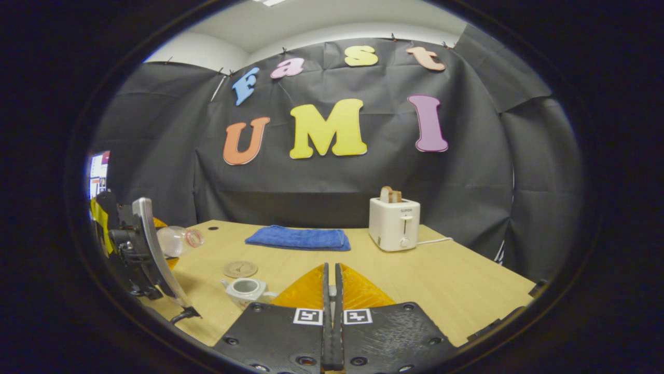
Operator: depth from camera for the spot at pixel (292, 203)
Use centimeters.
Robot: 74.9 centimeters
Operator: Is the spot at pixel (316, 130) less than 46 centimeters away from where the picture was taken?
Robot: no
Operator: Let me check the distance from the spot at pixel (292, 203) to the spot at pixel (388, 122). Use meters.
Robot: 0.597 meters
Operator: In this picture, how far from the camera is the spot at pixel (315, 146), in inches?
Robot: 28.9 inches
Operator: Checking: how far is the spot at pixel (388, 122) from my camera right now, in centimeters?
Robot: 64.3 centimeters
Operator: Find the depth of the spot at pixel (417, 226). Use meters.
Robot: 0.438 meters
